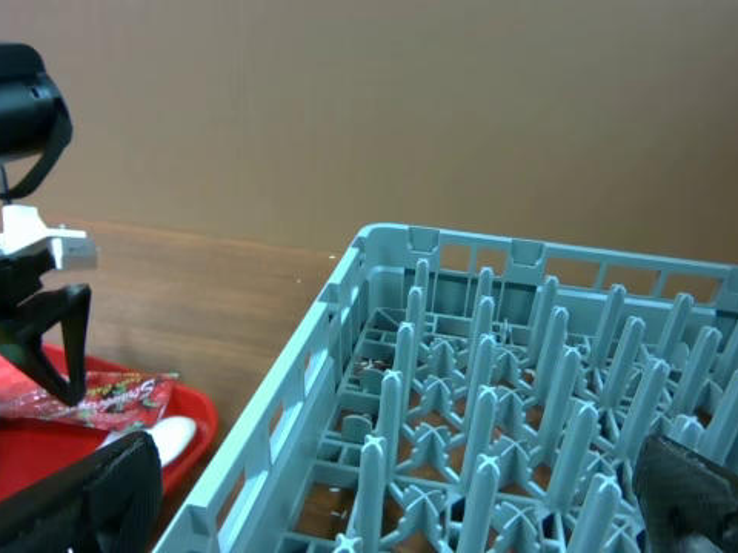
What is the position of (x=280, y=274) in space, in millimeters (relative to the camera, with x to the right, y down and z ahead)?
(-103, -3, 593)

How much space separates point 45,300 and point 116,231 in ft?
1.313

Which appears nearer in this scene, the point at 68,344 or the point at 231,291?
the point at 68,344

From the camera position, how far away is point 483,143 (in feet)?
1.828

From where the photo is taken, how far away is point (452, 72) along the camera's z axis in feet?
1.753

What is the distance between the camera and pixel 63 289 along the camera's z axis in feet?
1.085

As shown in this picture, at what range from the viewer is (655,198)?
1.768 ft

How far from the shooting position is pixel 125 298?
52.6cm

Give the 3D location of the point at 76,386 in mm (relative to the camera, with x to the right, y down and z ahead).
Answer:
(-193, 73, 339)

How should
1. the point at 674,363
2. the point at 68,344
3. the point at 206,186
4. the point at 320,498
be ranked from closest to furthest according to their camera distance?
1. the point at 320,498
2. the point at 68,344
3. the point at 674,363
4. the point at 206,186

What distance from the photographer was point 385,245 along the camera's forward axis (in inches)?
18.32

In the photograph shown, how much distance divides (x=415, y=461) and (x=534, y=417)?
0.388ft

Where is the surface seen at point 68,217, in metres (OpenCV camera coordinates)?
(-0.422, -0.083, 0.723)

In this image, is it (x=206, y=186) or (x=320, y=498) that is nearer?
(x=320, y=498)

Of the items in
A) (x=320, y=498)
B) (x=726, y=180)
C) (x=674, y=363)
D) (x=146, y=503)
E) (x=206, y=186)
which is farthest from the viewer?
(x=206, y=186)

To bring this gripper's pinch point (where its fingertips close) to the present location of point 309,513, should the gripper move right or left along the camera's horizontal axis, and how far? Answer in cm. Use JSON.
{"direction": "left", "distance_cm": 4.0}

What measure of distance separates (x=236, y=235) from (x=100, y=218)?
0.203 m

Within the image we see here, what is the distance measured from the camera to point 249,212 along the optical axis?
26.06 inches

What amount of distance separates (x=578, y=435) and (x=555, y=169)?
0.351 m

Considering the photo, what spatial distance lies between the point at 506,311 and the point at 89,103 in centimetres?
57.6

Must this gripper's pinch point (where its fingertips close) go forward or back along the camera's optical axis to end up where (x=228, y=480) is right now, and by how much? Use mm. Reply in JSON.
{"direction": "forward", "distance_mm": 108}

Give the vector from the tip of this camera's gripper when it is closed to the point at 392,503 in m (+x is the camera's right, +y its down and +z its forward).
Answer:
(0.009, 0.100, 0.199)

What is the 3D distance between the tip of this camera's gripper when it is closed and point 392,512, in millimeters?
221

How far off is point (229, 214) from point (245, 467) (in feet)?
1.598

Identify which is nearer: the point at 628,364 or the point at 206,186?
the point at 628,364

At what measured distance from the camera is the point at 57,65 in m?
0.637

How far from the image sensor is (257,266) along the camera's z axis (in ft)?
1.994
